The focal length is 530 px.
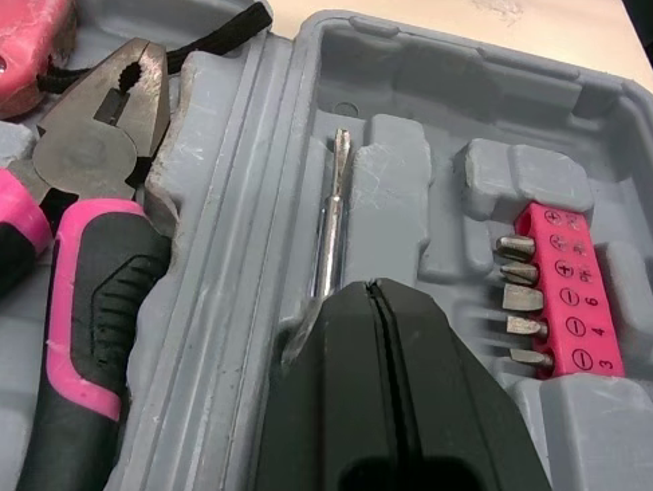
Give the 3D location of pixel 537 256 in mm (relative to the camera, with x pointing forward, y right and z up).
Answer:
(127, 51, -3)

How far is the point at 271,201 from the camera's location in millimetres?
121

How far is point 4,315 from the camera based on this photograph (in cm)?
10.4

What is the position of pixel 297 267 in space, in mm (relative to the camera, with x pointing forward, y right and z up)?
(113, -7, -5)

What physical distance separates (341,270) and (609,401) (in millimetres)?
61

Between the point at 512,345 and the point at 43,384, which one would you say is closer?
the point at 43,384

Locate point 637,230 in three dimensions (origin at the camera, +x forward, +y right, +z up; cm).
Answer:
(14.4, 8.6, 0.4)

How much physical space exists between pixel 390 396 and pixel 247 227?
5.9cm

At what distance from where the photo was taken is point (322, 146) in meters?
0.14

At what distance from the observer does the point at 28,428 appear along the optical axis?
0.09m

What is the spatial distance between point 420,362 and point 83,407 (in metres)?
0.06

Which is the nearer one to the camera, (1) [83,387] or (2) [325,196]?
(1) [83,387]

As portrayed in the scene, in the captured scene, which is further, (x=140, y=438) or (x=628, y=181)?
(x=628, y=181)

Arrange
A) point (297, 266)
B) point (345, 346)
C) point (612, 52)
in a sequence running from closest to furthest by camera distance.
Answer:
point (345, 346) → point (297, 266) → point (612, 52)

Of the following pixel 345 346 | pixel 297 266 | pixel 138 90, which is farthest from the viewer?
pixel 138 90

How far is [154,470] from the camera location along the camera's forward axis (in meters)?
0.09

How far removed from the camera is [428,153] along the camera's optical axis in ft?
0.47

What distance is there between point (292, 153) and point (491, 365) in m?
0.07

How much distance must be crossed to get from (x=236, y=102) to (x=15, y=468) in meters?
0.09

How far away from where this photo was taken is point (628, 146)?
0.534 ft

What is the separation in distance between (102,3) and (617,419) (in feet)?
0.57

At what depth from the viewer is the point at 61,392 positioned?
0.287 ft

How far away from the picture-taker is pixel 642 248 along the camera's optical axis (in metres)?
0.14
